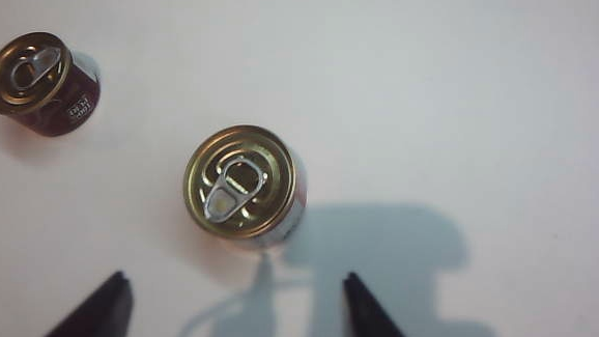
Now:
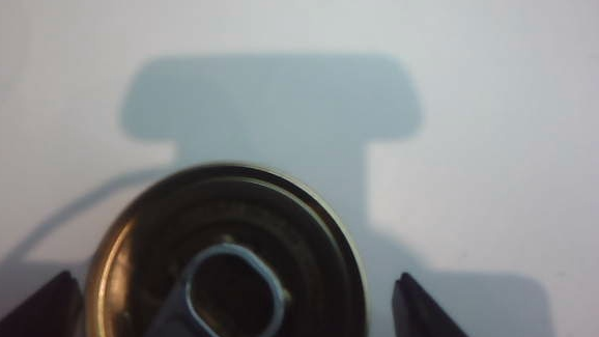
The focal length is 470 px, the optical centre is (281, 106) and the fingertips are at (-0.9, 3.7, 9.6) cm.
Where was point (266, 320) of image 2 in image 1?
[256, 185]
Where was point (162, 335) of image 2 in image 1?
[214, 195]
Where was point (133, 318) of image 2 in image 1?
[203, 194]
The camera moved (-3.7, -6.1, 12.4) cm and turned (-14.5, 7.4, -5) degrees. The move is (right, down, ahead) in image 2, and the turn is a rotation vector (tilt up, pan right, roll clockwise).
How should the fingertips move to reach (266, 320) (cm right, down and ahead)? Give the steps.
In image 1: (256, 185)
Lens distortion: small
With the camera's turn undone = (256, 185) rotated by (14.5, -7.4, 5) degrees = (193, 60)
Disparity in y = 60 − 320 = -260 px
Pixels from centre = 60 − 106 = -46 px
Depth = (focal length × move down − pixels from centre × move ahead) / disparity = (470 × (-6.1) − (-46) × 12.4) / (-260) = (-2867 − (-570.4)) / (-260) = -2296.6 / (-260) = 8.8 cm
Right of the camera = (x − centre x) × depth / focal length = (266 − 281) × 8.8 / 470 = -0.3 cm
Down from the camera = (y − centre y) × depth / focal length = (320 − 106) × 8.8 / 470 = 4.0 cm
Offset = (right, down, depth) − fingertips = (-0.3, 4.0, 8.8) − (-0.9, 3.7, 9.6) = (0.6, 0.3, -0.8) cm
Between the fingers? yes
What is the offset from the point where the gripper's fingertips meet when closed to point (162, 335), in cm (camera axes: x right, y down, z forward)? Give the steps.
In image 1: (214, 195)
Lens distortion: small
With the camera's turn undone = (214, 195) rotated by (14.5, -7.4, 5) degrees = (149, 67)
Disparity in y = 67 − 335 = -268 px
Pixels from centre = 67 − 106 = -39 px
Depth = (focal length × move down − pixels from centre × move ahead) / disparity = (470 × (-6.1) − (-39) × 12.4) / (-268) = (-2867 − (-483.6)) / (-268) = -2383.4 / (-268) = 8.9 cm
Right of the camera = (x − centre x) × depth / focal length = (162 − 281) × 8.9 / 470 = -2.3 cm
Down from the camera = (y − centre y) × depth / focal length = (335 − 106) × 8.9 / 470 = 4.3 cm
Offset = (right, down, depth) − fingertips = (-2.3, 4.3, 8.9) − (-0.9, 3.7, 9.6) = (-1.4, 0.6, -0.7) cm
Between the fingers? yes
